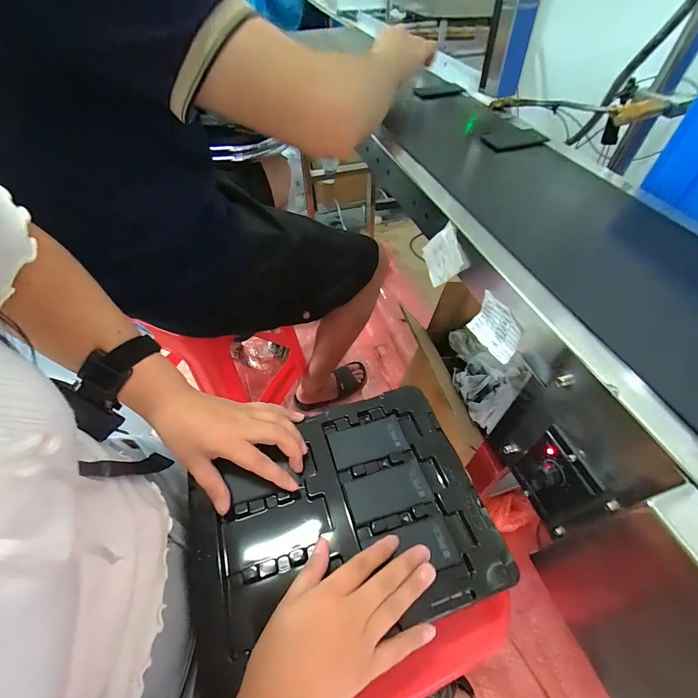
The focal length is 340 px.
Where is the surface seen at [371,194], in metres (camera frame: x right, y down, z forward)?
(0.113, -0.755, 1.729)

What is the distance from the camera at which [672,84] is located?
0.66 m

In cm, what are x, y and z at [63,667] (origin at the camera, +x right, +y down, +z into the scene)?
(-12.6, 14.0, 14.6)

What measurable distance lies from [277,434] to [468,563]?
8.42 inches

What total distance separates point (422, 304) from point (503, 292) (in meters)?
1.25

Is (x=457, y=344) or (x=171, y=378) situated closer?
(x=171, y=378)

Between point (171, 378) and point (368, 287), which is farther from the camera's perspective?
point (368, 287)

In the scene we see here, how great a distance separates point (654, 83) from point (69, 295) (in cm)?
98.9

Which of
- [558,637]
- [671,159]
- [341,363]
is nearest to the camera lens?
[671,159]

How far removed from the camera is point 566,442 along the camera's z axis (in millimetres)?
281

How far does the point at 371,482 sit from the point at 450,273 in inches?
9.89

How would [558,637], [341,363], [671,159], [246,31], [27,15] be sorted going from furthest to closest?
1. [341,363]
2. [558,637]
3. [671,159]
4. [246,31]
5. [27,15]

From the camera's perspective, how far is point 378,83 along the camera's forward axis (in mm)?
484

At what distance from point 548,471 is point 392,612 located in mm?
178

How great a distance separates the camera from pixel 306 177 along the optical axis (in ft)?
3.70

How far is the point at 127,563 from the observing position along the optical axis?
9.30 inches

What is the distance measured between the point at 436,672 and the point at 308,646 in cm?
20.5

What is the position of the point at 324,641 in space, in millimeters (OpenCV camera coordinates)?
(-18, 217, 245)

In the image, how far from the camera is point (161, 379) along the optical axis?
1.068 feet

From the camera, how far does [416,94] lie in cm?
66.9

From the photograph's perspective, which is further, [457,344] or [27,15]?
[457,344]

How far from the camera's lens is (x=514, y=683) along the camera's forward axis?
2.161ft

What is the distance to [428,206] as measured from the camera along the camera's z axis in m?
0.42
